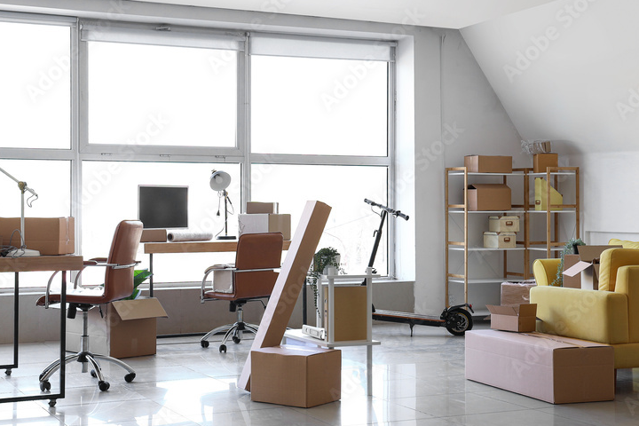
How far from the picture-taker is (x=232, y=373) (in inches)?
216

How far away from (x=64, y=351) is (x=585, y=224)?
5.62 m

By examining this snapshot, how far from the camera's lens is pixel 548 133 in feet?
27.7

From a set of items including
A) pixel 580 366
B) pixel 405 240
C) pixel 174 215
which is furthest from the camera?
pixel 405 240

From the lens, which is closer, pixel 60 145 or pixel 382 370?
pixel 382 370

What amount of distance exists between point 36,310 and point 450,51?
15.5 feet

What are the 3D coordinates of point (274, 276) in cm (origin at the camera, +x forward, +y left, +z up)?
(631, 35, -49)

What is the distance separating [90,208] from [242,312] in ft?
5.42

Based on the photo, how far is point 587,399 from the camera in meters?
4.59

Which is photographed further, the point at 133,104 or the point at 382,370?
the point at 133,104

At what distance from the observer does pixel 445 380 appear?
530 centimetres

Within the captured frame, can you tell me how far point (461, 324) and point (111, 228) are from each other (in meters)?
3.26

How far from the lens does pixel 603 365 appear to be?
15.1 feet

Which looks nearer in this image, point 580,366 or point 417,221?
point 580,366

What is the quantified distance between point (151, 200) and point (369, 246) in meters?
2.47

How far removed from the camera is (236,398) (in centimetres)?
470

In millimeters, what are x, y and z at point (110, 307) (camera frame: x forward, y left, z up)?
(5899, 1509, -682)

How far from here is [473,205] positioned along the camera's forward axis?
796 cm

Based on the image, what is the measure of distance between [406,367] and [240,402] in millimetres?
1597

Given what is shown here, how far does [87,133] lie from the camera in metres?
7.17

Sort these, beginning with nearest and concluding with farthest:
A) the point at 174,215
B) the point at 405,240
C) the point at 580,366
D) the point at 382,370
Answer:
the point at 580,366 < the point at 382,370 < the point at 174,215 < the point at 405,240

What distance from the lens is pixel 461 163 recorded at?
843 centimetres

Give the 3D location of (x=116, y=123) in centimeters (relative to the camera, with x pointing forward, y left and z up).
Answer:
(731, 182, 80)
